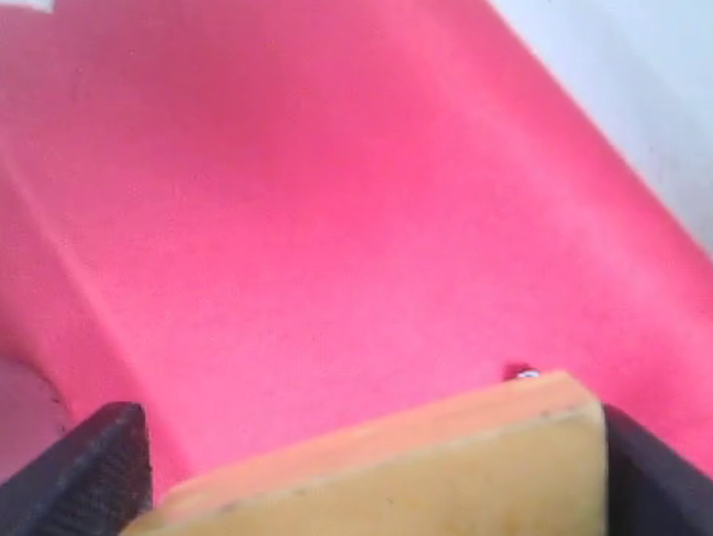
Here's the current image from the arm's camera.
(1) What's the z-distance of pixel [391, 146] from the camera, in centimeters? A rough figure will do. Digits only.
Solution: 19
(2) How far is pixel [695, 64] from where the picture was taken, in centimeters? A rough figure will do. Digits only.
Solution: 20
(3) What's the as-the-crow-flies distance from pixel [695, 64] to pixel [523, 124], in centimeters? A rough figure will do. Digits only.
Solution: 5
(4) Camera distance of pixel [220, 359], in centimeters? A rough figure will do. Digits only.
Solution: 19
(5) How far away does pixel [130, 53] sit from the point where this was shot, in centimeters? A rough figure will do. Digits only.
Solution: 20
(6) Report the depth value at pixel [698, 20]. Report lengths in centimeters. A rough figure will do. Digits only.
Solution: 20
